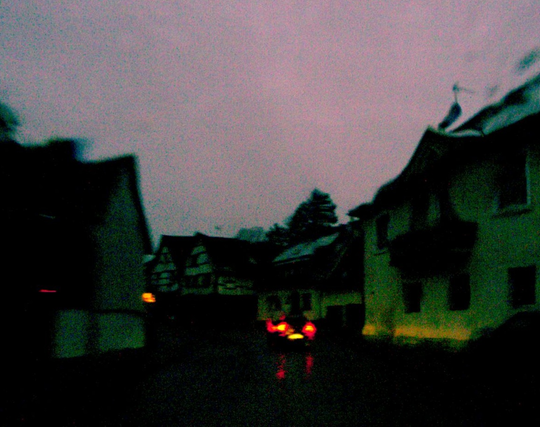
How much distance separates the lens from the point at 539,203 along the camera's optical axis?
41.4ft

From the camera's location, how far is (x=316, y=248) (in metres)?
38.4

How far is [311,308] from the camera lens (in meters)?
35.5

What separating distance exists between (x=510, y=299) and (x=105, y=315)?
1175 centimetres

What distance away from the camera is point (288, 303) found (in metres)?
38.6

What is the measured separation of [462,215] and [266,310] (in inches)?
1129

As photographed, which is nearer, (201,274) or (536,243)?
(536,243)

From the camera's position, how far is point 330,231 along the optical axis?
135ft

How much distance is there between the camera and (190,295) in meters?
46.3

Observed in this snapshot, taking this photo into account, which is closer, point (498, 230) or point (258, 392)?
point (258, 392)

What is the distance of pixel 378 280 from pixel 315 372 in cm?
1089

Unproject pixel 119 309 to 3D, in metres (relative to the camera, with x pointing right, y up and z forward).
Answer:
(-4.09, -2.58, 12.53)

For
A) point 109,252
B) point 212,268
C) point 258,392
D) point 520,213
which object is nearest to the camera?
point 258,392

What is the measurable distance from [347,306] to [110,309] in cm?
2283

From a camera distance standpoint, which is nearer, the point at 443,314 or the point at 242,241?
the point at 443,314

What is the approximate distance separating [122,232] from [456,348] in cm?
1158

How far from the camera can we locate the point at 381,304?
812 inches

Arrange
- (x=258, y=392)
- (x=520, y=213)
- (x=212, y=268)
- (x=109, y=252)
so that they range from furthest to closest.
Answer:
(x=212, y=268) → (x=520, y=213) → (x=109, y=252) → (x=258, y=392)

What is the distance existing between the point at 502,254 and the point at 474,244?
54.9 inches

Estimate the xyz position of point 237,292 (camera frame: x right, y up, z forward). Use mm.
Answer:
(-3271, -7563, 44670)

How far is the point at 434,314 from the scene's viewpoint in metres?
16.6

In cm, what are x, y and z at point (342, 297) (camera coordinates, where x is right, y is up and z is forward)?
(528, -597, 3250)

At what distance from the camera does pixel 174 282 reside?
184 feet
